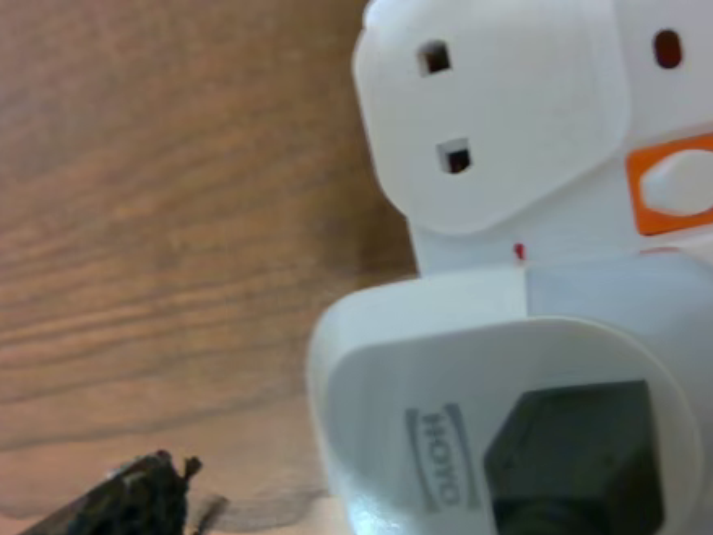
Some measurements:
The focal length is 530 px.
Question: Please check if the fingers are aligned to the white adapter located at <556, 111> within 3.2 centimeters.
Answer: no

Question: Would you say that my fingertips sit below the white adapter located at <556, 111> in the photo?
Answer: yes

